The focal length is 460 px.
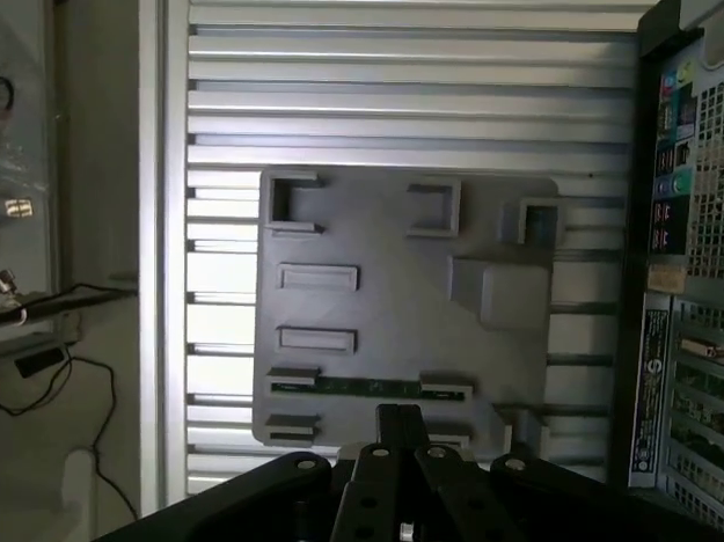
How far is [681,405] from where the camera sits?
0.301 meters

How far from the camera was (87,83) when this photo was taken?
3.891 feet

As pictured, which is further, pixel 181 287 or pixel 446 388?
pixel 181 287

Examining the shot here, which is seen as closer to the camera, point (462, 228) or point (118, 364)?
point (462, 228)

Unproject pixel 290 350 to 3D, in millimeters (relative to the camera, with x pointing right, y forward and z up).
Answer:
(-52, 330, -58)

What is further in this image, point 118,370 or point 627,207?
point 118,370

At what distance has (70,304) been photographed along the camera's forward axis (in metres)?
0.507

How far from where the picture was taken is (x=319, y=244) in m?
0.335

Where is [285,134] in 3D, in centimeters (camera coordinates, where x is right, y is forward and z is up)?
(-5.7, 34.3, 10.2)

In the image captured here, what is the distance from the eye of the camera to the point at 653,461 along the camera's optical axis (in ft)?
1.056

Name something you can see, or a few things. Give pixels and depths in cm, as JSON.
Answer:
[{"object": "gray fixture plate", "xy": [388, 308], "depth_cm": 33.5}, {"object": "slatted metal table", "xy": [400, 88], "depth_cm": 33.8}]

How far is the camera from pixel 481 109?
336 mm

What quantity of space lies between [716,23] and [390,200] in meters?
0.219

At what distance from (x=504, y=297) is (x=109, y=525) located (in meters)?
1.498

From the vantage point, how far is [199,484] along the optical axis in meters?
0.354

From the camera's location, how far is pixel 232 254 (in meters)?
0.347

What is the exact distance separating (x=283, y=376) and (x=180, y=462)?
0.400ft

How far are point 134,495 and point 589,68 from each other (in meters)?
1.449
